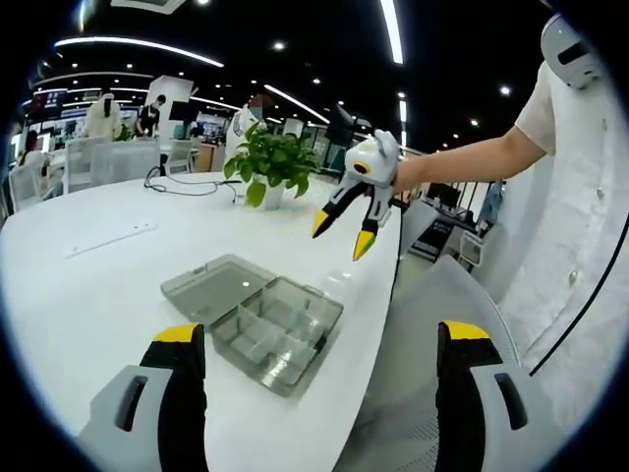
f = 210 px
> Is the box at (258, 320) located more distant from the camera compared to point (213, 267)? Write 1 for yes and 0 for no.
0
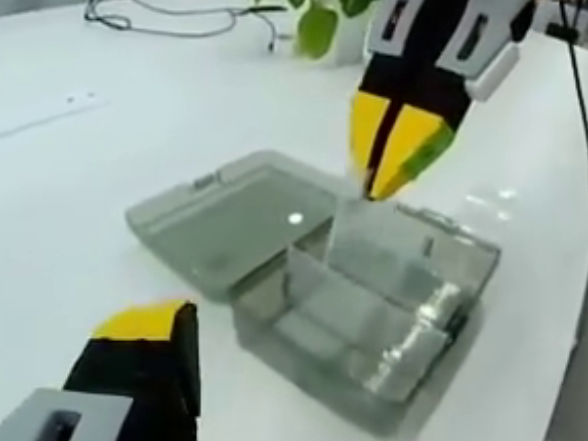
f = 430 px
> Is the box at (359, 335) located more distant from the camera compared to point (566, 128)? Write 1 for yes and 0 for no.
0
